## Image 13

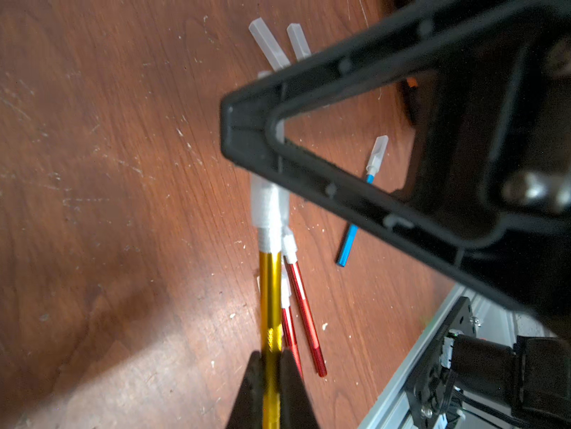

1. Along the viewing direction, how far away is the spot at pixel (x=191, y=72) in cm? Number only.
14.8
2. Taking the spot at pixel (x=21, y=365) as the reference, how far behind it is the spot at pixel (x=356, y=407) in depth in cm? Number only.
13.2
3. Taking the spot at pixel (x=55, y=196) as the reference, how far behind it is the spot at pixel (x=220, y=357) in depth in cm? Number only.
4.2
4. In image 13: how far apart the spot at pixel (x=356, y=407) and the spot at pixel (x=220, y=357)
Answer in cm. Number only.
15.9
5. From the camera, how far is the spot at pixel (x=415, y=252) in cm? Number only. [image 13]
5.9
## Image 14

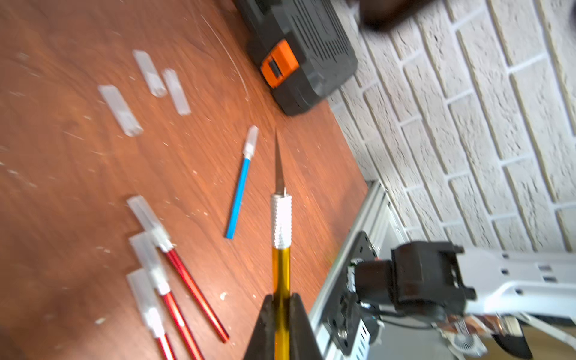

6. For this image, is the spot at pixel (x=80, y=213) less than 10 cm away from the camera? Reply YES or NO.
NO
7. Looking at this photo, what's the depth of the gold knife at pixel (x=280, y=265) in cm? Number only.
8.6
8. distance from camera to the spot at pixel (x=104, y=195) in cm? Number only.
15.5
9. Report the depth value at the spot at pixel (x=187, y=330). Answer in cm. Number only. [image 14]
16.2
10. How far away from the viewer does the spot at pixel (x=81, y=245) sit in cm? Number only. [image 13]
10.9
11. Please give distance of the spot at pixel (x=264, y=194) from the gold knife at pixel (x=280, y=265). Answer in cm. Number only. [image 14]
18.5
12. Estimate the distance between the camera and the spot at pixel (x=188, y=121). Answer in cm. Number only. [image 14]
22.0
